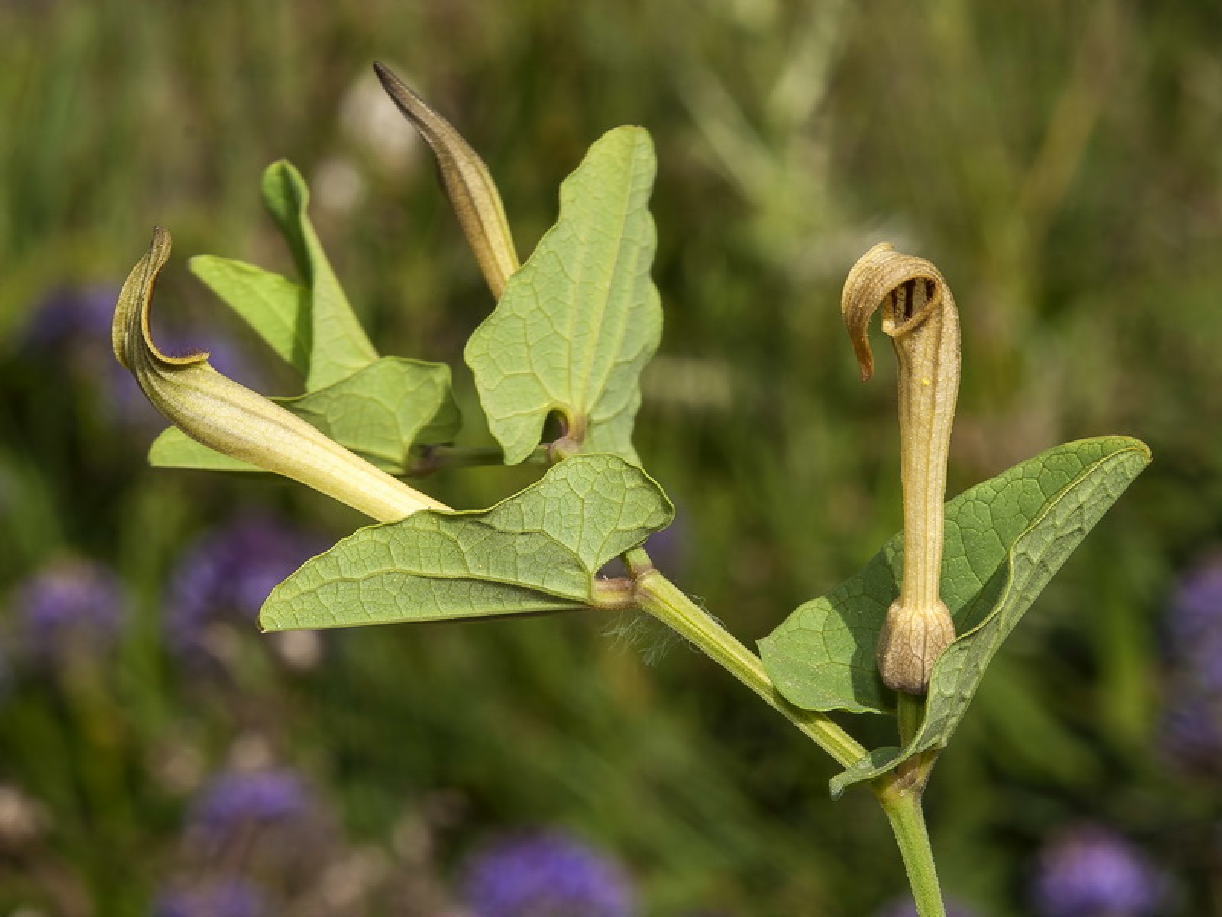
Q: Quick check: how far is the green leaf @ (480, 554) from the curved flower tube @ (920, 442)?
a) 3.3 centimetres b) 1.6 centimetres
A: a
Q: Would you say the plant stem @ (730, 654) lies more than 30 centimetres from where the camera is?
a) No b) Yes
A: a
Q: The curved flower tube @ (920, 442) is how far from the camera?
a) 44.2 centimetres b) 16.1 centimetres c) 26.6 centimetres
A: b
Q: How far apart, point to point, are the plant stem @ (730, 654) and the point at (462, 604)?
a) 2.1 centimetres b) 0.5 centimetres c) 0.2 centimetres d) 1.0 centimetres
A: a
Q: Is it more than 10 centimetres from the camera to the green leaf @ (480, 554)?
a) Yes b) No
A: a
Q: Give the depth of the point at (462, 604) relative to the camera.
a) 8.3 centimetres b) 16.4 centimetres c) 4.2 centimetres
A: b
